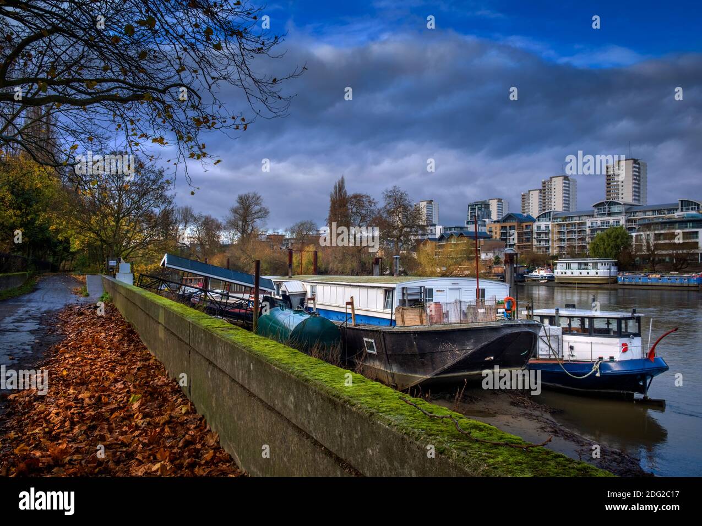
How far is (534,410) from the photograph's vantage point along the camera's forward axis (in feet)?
62.3

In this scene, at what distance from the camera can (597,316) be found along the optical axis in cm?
2193

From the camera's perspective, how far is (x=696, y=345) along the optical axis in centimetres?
3060

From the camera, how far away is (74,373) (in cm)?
1024

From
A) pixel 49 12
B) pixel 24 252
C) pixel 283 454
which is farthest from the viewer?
pixel 24 252

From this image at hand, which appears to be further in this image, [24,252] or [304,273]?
[304,273]

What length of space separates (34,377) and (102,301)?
17111 mm

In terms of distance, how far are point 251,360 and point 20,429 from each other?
4.37 m

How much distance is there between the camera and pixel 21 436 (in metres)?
6.78

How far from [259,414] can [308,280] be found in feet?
76.5

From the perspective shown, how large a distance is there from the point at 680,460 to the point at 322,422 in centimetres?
1590

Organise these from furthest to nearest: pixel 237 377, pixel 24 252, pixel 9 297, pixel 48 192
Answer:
pixel 24 252 → pixel 48 192 → pixel 9 297 → pixel 237 377

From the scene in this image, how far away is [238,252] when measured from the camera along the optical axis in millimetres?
69751

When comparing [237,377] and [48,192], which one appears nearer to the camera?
[237,377]

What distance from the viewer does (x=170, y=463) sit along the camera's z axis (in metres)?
5.70

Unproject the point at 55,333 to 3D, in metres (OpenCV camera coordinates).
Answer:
(-9.38, 2.23, 15.66)

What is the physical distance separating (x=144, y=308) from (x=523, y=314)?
1920 centimetres

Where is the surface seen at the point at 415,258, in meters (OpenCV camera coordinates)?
(8.31, -0.53, 63.88)

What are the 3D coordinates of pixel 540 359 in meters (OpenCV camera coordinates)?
(8.60, 4.36, 22.49)

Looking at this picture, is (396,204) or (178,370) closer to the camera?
(178,370)

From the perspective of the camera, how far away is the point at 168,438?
6.57m

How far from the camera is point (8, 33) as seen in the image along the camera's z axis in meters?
8.77
